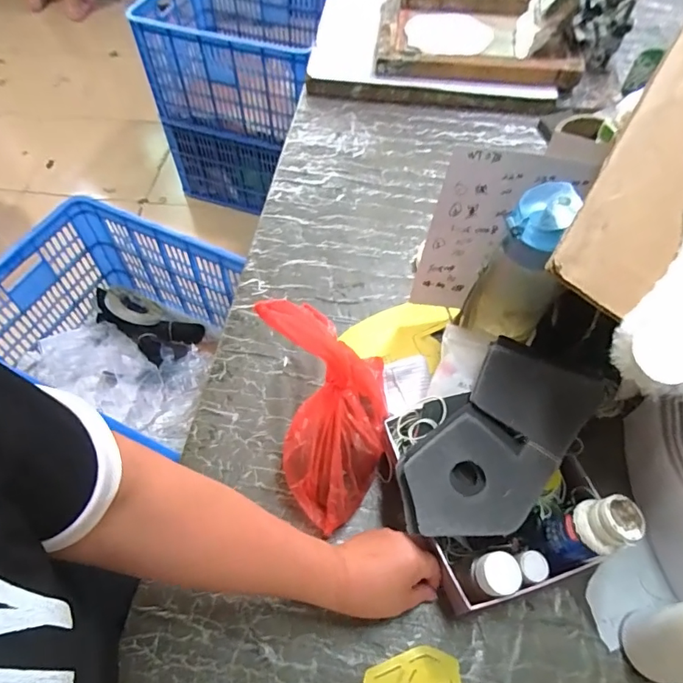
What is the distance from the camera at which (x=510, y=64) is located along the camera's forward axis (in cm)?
93.8

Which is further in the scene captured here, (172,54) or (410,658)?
(172,54)

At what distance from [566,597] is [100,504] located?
1.458 feet

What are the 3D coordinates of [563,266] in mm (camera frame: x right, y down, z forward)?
(172, -54, 395)

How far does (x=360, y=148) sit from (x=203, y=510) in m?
0.71

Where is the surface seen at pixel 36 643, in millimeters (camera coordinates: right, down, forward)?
(-146, 145, 210)

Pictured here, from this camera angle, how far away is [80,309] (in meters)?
1.16

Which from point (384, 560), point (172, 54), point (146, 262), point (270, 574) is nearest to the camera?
point (270, 574)

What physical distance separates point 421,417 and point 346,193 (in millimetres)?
445

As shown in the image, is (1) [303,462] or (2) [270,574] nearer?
(2) [270,574]

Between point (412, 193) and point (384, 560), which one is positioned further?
point (412, 193)

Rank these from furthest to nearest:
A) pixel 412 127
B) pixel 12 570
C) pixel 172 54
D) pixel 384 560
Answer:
pixel 172 54 → pixel 412 127 → pixel 384 560 → pixel 12 570

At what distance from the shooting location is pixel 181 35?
4.841ft

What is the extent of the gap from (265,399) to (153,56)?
1444 mm

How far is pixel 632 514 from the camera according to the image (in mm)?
411

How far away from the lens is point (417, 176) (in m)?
0.85

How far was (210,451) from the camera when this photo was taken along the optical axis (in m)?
0.55

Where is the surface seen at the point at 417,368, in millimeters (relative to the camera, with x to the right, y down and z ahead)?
(91, 37, 596)

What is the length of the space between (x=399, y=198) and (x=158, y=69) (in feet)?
3.98

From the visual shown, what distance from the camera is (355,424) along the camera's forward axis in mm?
496

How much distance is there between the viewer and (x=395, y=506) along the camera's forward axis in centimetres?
51.8

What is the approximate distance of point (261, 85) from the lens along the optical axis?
1527 mm

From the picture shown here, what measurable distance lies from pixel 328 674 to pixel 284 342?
38.5 centimetres
